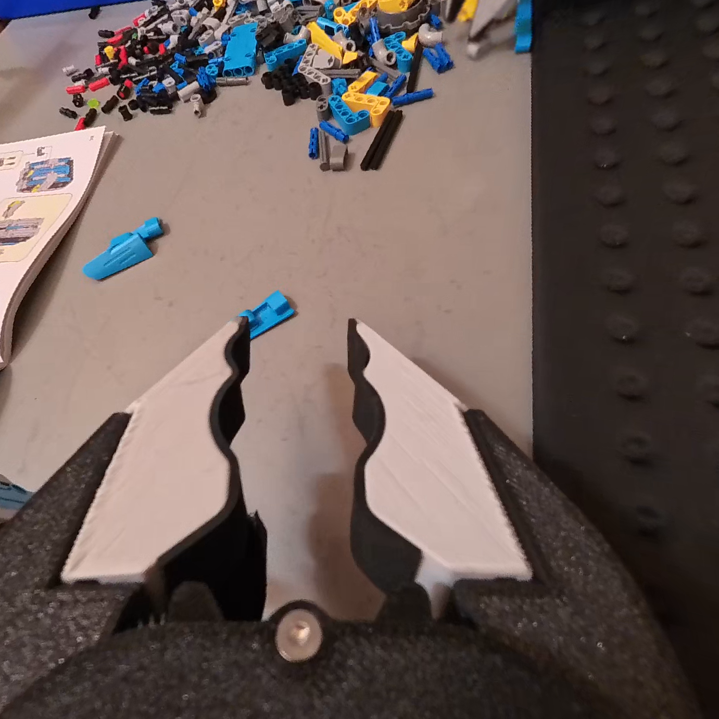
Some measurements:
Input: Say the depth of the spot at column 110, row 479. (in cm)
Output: 7.1 centimetres
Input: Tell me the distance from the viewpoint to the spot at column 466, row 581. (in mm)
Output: 64 millimetres
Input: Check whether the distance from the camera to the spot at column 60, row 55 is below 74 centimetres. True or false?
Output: true
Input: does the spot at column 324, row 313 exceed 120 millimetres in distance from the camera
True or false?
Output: true
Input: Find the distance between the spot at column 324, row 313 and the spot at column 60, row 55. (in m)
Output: 0.388 metres
